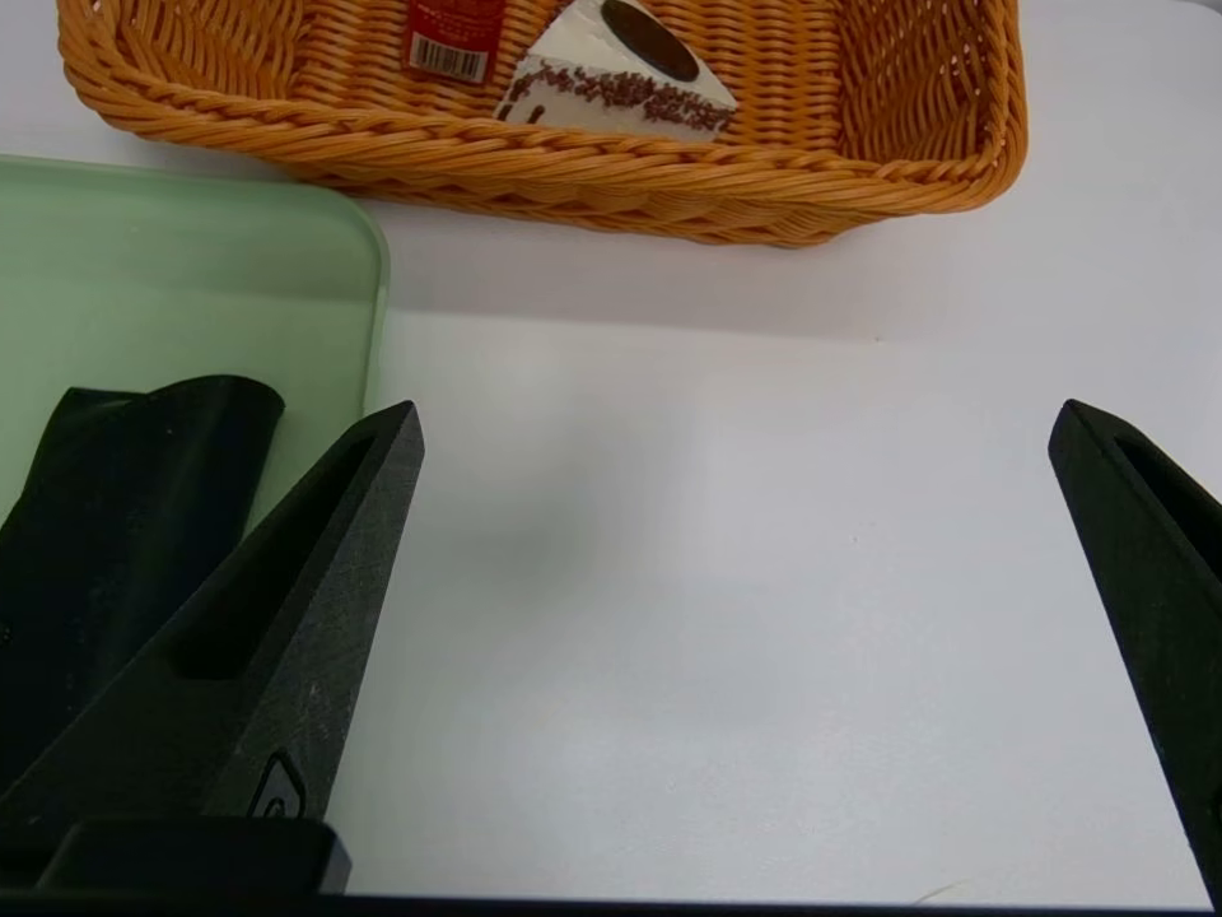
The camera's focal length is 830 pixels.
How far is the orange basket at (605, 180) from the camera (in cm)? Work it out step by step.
Real span ≈ 28.0 cm
Edge pixels: (108, 124), (1027, 124)
Span in the image = 1027 − 108 = 919 px
Distance from the camera = focal length × real span ÷ span in the image = 830 × 28.0 ÷ 919 = 25.3 cm
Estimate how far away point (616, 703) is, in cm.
28.5
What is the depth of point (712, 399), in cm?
32.3
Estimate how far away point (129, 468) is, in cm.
24.7
